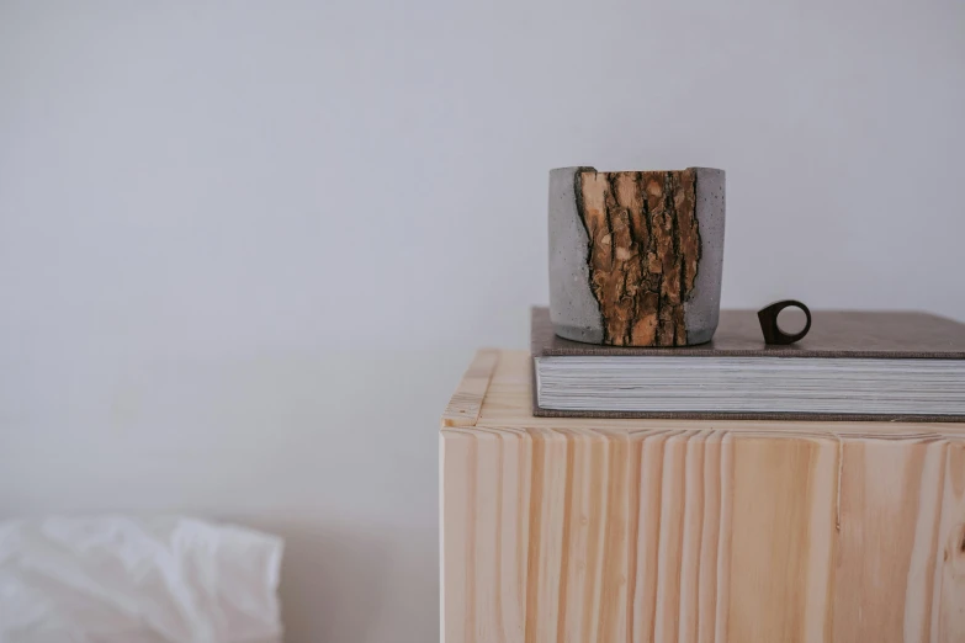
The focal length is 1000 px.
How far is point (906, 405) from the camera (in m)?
0.506
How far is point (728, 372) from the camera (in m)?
0.503
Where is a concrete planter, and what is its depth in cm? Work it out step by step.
Position in the image: (636, 255)
Opposite edges: (616, 345), (653, 171)
Apparent size = sqrt((653 - 616)^2 + (345 - 171)^2) = 178 px
Physical size: about 9.2 cm
Depth = focal length * physical size / apparent size = 1000 * 9.2 / 178 = 51.7 cm
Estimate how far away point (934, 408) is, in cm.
50.5
